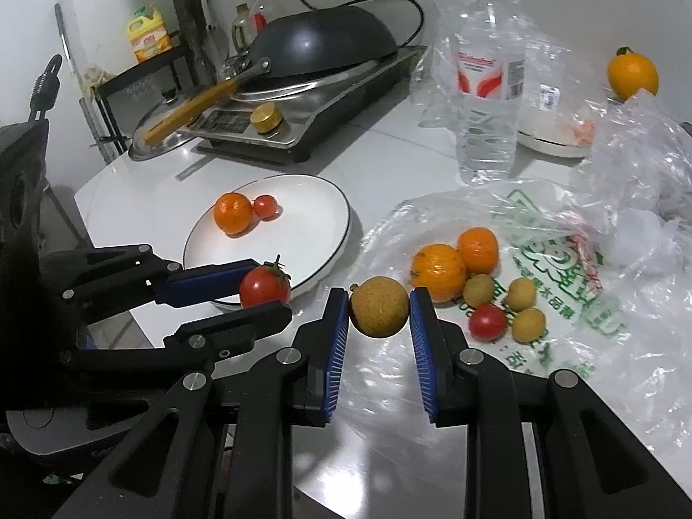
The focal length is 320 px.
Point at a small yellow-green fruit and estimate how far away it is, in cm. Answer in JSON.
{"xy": [377, 307], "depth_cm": 11.5}
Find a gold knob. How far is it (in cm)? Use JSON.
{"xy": [267, 117], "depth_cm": 35.8}
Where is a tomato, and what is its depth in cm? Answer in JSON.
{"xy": [489, 321], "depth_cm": 20.4}
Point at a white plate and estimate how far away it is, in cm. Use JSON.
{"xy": [309, 231], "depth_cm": 32.0}
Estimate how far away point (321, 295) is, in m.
0.25
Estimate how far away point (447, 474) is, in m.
0.14
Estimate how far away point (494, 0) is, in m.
0.23
